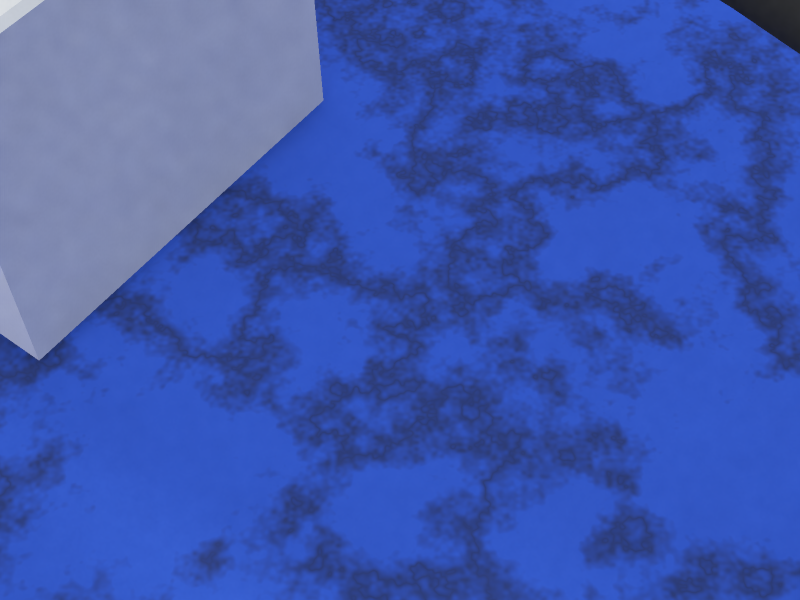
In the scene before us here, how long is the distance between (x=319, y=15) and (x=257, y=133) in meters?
0.068

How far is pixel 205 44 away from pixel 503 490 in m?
0.140

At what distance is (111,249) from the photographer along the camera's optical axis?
1.213ft

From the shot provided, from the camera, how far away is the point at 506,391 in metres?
0.361

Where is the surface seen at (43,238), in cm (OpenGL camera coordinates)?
(-9.0, 1.5, -34.3)

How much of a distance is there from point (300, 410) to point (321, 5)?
0.159 meters

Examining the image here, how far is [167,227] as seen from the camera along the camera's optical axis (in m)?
0.387

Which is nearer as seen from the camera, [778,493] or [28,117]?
[28,117]

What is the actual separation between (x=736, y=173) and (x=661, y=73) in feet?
0.152

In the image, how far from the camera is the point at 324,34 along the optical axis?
17.54 inches

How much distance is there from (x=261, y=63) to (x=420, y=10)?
0.085 m

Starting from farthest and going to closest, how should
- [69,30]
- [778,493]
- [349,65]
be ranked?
[349,65] → [778,493] → [69,30]

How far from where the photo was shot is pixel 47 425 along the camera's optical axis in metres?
0.357

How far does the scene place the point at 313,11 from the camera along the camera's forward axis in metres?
0.395

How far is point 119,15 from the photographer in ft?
1.069

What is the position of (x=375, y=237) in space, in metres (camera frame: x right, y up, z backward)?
(-0.007, 0.018, -0.393)

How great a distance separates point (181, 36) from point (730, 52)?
0.184 m

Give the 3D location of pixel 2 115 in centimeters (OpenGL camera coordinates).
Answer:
(-9.0, 4.2, -30.9)

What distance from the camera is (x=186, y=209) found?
0.391m

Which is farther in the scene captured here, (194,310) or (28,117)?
(194,310)

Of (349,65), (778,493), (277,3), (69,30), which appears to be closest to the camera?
(69,30)

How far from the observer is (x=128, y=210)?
36.7 centimetres
